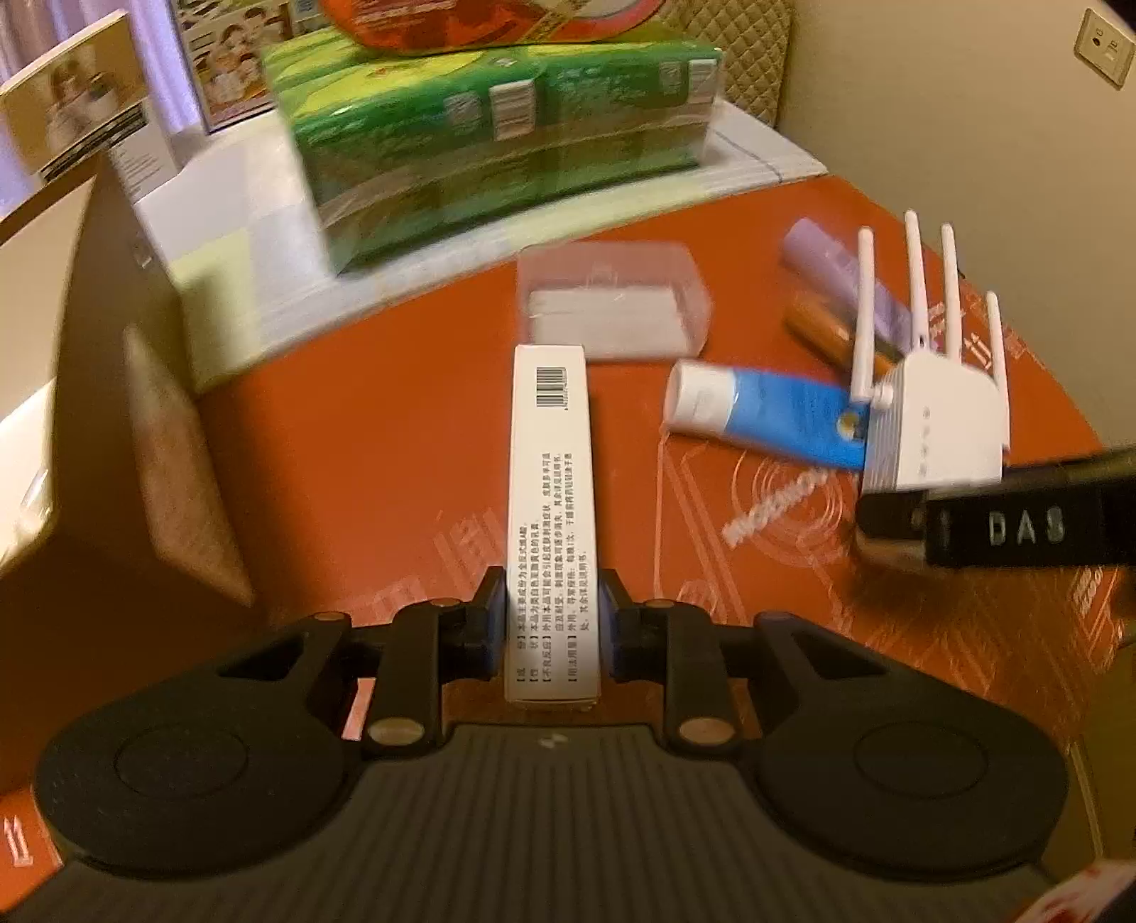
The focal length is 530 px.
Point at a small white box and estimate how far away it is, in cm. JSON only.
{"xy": [554, 601], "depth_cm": 14.0}
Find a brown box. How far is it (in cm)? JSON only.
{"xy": [128, 588], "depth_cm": 9.2}
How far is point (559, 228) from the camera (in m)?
0.290
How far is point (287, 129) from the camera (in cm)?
19.4
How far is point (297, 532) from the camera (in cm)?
19.4
